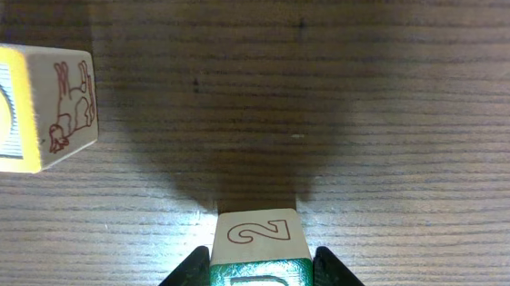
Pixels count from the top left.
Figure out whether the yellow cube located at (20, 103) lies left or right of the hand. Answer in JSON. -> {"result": "left"}
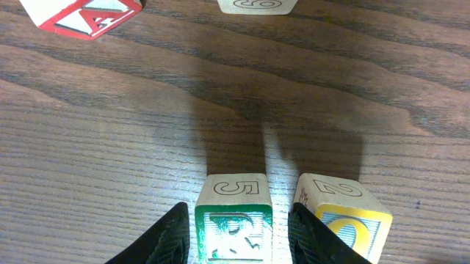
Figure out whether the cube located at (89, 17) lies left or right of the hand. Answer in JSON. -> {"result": "left"}
